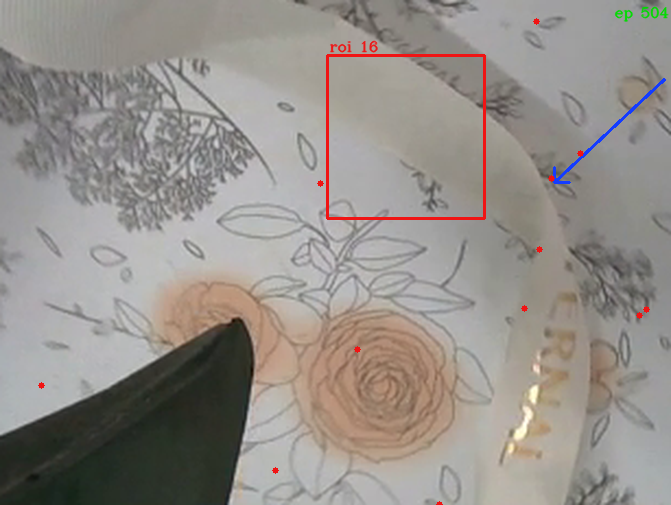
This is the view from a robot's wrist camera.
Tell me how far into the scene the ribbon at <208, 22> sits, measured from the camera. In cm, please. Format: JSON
{"estimate_cm": 17.8}

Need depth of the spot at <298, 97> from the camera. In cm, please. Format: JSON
{"estimate_cm": 20.3}

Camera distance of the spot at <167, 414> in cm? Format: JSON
{"estimate_cm": 11.4}

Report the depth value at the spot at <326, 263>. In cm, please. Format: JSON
{"estimate_cm": 21.0}

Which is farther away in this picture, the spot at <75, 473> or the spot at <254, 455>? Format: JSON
{"estimate": "spot at <254, 455>"}

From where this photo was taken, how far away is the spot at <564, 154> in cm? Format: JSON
{"estimate_cm": 19.1}

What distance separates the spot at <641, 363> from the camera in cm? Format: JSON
{"estimate_cm": 19.6}

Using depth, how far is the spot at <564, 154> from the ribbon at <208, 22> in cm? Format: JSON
{"estimate_cm": 8.2}

